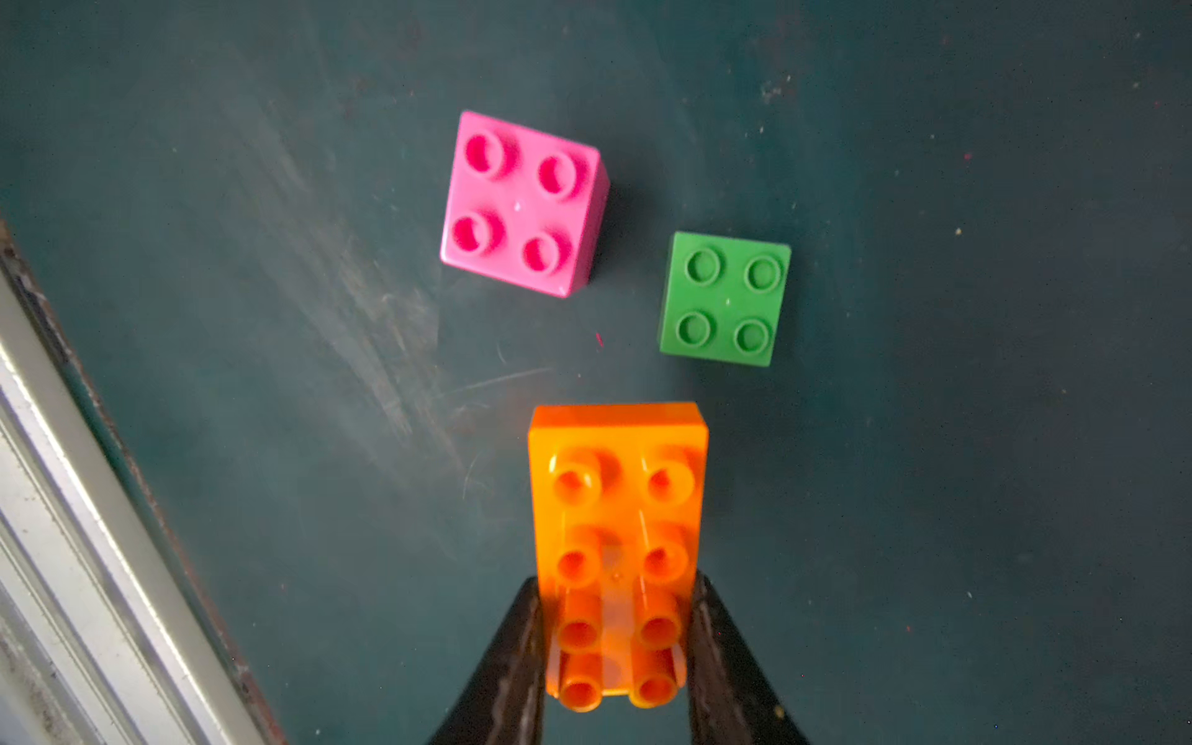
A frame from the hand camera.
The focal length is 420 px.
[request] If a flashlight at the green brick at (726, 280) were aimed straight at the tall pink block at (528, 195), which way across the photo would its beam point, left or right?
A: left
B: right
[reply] A
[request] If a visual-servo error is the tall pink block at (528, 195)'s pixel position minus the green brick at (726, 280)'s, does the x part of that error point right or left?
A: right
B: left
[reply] B
